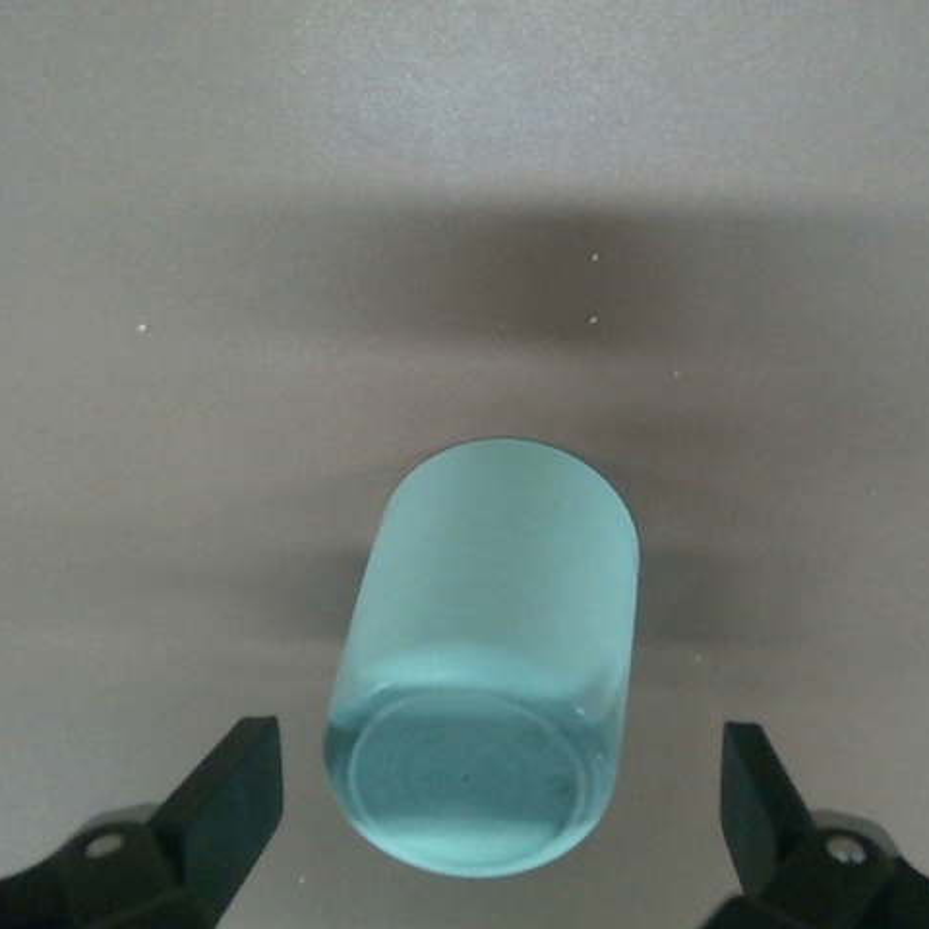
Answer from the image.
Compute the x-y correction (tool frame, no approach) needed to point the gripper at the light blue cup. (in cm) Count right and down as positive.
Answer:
[-0.3, -2.3]
